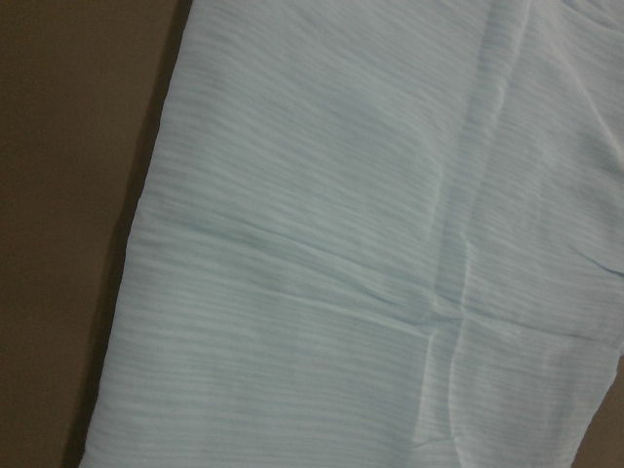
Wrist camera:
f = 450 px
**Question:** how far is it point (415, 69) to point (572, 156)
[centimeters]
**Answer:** 13.6 centimeters

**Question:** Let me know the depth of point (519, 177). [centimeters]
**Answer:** 29.5 centimeters

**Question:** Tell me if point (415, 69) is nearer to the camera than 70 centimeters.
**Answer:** Yes

